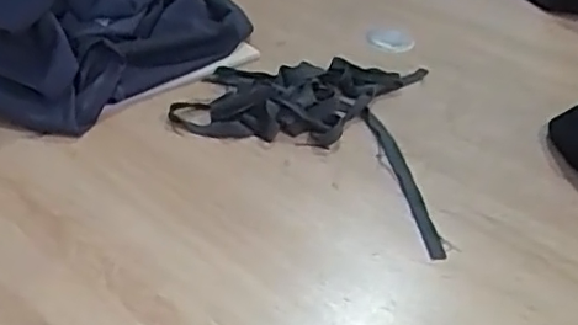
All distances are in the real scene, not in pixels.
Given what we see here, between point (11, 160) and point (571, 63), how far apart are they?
0.671 meters

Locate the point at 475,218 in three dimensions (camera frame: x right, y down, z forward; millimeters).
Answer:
(172, 52, 647)

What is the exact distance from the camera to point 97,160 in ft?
2.232

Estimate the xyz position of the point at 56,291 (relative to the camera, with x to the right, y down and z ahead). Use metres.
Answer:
(-0.182, 0.101, 0.543)

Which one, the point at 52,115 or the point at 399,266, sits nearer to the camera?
the point at 399,266

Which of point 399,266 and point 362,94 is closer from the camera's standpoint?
point 399,266

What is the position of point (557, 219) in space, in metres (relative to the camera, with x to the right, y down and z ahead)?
(0.252, 0.054, 0.657)

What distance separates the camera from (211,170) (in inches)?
27.33

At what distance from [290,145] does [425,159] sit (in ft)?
0.462

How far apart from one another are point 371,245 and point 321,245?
0.144 feet

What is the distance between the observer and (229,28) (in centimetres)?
87.2

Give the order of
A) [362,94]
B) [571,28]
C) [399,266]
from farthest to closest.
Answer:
1. [571,28]
2. [362,94]
3. [399,266]

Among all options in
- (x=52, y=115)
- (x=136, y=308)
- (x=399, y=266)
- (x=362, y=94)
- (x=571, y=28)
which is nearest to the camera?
(x=136, y=308)

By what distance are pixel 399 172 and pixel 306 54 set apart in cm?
29.2

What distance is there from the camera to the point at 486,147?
2.410 ft

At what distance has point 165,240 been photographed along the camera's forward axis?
1.992ft

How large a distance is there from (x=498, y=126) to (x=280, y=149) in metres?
0.243

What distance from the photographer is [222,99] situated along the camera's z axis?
78.0cm

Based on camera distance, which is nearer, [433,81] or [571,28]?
[433,81]

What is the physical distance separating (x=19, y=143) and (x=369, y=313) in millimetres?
393

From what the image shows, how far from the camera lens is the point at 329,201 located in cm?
66.7

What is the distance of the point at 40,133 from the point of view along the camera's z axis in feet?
2.362

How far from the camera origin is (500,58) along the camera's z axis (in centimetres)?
92.2
